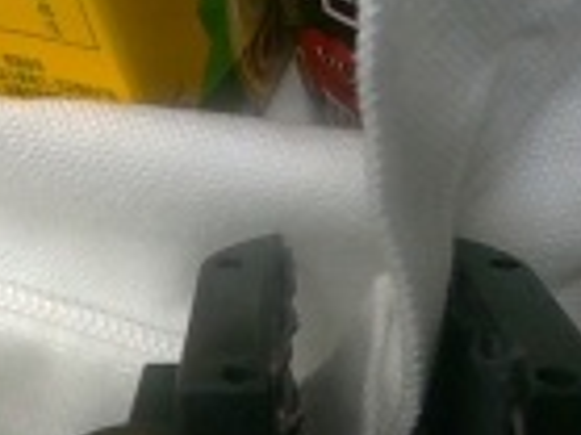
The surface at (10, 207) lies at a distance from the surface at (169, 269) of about three centimetres.
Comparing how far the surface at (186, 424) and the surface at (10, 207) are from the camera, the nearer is the surface at (186, 424).
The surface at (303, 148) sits eleven centimetres from the camera.
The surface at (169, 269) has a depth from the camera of eleven centimetres.
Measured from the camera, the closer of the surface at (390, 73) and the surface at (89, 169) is the surface at (390, 73).
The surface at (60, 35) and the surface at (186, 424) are six centimetres apart.
